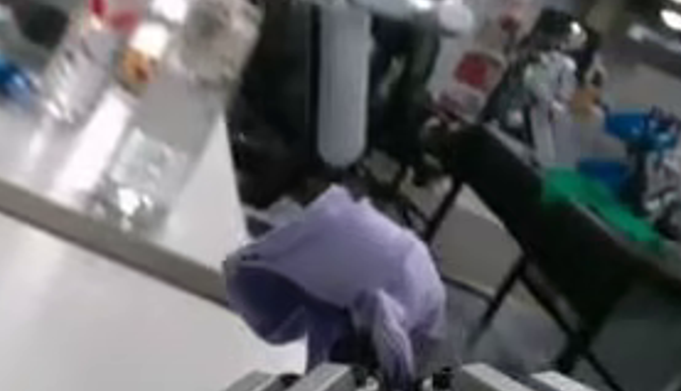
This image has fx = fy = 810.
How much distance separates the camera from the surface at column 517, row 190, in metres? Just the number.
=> 2.951
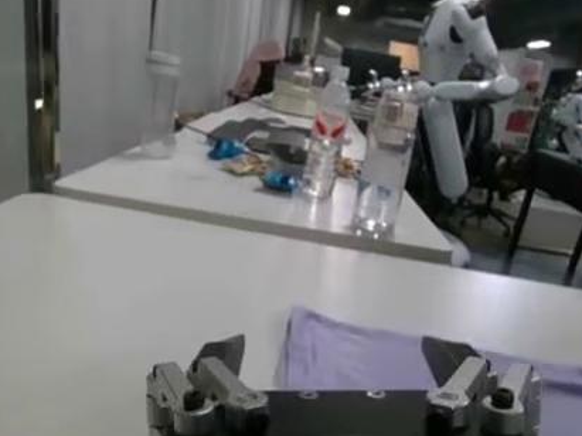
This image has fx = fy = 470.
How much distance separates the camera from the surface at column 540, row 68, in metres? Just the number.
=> 4.949
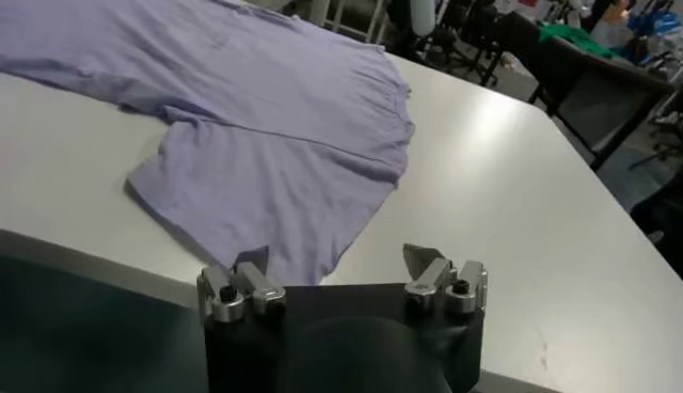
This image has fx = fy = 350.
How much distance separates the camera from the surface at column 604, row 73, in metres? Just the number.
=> 1.959
